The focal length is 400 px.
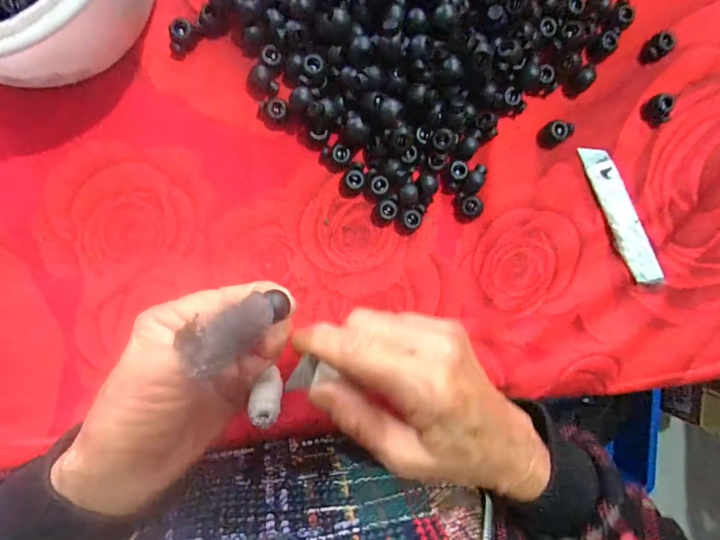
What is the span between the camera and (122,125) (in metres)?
0.252

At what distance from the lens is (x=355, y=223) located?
27.1 cm

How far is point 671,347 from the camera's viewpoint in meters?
0.282

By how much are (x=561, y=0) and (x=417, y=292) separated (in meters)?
0.206

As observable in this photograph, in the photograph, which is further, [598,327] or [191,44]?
[598,327]

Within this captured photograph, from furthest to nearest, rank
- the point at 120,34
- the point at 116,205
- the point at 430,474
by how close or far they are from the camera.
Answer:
the point at 116,205 → the point at 120,34 → the point at 430,474

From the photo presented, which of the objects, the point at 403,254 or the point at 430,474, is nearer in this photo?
the point at 430,474

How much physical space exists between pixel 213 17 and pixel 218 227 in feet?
0.420

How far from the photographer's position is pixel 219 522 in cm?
19.7

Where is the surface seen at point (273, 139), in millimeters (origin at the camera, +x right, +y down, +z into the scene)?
(-56, -85, 261)

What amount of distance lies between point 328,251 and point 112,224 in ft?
0.453

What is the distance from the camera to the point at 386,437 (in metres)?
0.192

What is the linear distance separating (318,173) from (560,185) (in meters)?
0.165

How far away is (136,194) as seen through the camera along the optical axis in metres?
0.256

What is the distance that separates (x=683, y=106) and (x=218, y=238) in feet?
1.080

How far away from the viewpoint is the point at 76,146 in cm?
25.1

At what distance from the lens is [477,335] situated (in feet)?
0.910

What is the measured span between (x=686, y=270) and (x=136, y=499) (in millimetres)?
364

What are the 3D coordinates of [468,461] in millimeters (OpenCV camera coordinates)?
(52, 92, 192)

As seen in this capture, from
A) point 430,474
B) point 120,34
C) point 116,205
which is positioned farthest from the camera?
point 116,205

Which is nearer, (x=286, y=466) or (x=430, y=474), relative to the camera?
(x=430, y=474)

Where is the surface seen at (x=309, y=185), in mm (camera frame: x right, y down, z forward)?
(-33, -56, 266)

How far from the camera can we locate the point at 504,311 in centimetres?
27.4
